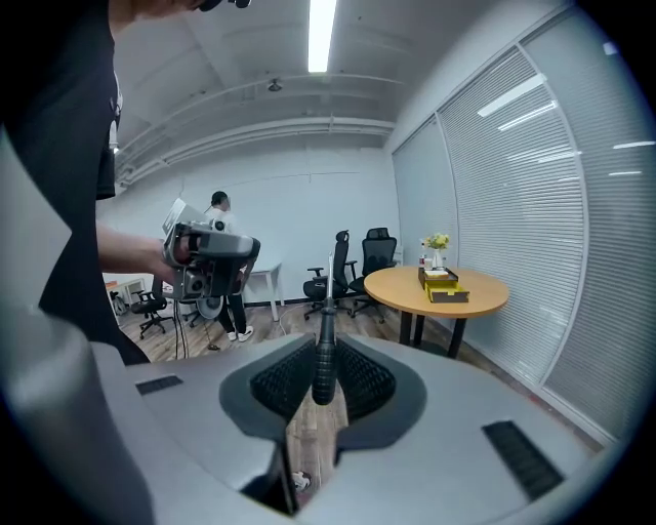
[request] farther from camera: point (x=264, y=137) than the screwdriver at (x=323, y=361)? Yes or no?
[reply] yes
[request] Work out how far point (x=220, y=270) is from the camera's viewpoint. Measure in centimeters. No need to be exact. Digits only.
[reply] 20
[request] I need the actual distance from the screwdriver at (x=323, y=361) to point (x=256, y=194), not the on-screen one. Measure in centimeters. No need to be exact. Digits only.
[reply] 275
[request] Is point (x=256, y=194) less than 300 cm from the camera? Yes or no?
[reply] yes
